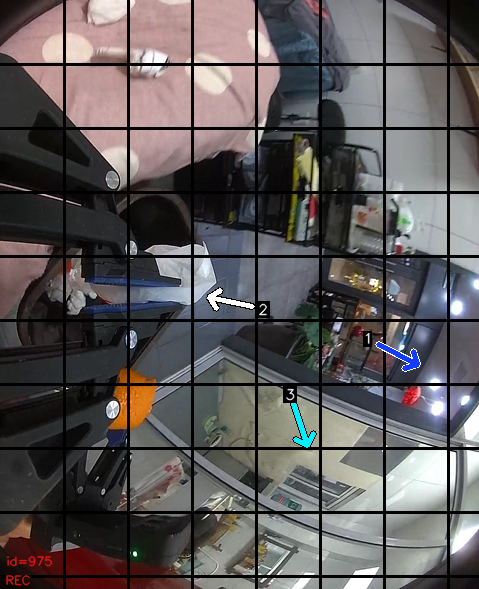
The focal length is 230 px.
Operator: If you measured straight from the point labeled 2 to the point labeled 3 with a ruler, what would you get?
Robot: 141.3 centimetres
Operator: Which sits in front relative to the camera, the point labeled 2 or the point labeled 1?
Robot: The point labeled 2
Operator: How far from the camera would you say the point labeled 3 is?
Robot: 145.3 centimetres
